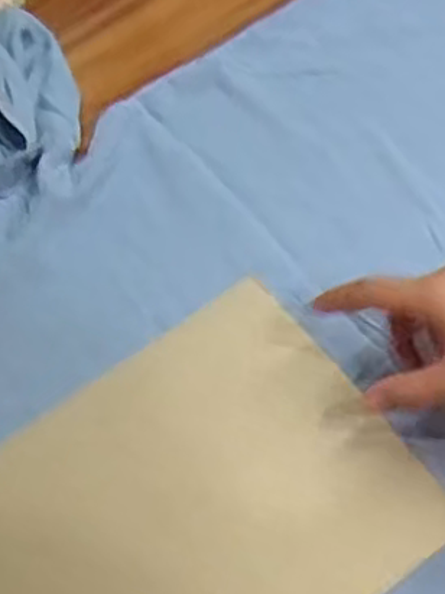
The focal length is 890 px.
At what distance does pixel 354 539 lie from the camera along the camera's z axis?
0.48 metres

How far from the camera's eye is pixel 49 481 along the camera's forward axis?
0.51 meters

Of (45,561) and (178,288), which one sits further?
(178,288)

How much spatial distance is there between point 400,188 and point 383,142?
35mm

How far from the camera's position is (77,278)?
1.842ft

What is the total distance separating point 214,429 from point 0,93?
26.7 cm

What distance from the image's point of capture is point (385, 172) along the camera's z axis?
59.2 cm

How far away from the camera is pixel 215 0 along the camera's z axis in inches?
27.13

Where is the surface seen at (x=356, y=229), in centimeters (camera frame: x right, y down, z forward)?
(8.6, -4.3, 57.3)

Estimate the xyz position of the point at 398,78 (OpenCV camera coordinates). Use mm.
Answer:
(121, -149, 626)

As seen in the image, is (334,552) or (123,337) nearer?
(334,552)

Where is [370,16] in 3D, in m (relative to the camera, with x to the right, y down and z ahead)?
(0.105, -0.196, 0.649)

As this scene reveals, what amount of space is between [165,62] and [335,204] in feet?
0.60

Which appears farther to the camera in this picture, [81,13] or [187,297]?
[81,13]

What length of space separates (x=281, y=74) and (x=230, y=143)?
66 mm

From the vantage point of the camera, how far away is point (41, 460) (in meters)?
0.51

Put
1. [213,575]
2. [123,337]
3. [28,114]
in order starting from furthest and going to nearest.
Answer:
[28,114]
[123,337]
[213,575]

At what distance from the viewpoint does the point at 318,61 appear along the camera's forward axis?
636mm

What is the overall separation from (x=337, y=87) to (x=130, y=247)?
0.18 metres

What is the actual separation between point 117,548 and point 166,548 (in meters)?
0.03

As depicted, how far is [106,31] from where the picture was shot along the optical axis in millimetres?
669

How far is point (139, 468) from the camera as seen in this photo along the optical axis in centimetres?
50.2

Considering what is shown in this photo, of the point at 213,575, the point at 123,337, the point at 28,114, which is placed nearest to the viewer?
the point at 213,575
